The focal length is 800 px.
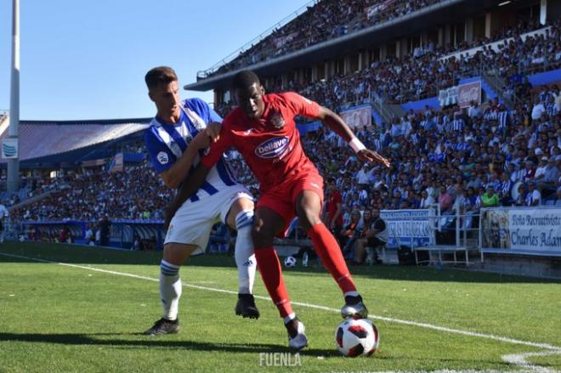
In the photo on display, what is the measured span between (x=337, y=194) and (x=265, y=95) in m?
12.6

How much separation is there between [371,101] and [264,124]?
2781 centimetres

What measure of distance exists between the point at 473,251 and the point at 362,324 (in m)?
13.1

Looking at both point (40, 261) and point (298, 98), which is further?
point (40, 261)

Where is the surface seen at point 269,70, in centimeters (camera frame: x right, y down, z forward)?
(-76, -771, 5319)

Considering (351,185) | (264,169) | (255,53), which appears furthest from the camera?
(255,53)

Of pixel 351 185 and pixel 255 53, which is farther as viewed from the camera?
pixel 255 53

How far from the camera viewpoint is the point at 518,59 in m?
26.4

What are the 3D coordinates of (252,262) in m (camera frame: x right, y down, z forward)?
(-0.21, 0.55, 5.84)

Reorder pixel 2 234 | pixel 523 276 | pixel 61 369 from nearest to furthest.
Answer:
pixel 61 369, pixel 523 276, pixel 2 234

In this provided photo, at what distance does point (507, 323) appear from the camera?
6.92 metres

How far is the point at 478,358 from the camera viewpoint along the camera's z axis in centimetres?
498

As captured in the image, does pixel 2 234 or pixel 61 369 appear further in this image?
pixel 2 234

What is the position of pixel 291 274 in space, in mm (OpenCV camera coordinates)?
(198, 1631, 14969)

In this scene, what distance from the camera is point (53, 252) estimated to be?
2470 centimetres

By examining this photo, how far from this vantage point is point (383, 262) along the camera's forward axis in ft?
64.4

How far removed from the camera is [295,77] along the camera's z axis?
53312mm

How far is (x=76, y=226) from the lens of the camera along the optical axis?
4531 centimetres

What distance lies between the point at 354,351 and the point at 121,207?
45.4m

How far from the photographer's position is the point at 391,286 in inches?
455

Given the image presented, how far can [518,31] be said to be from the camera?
3069 cm

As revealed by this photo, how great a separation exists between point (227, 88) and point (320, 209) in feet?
182

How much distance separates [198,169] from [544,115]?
617 inches
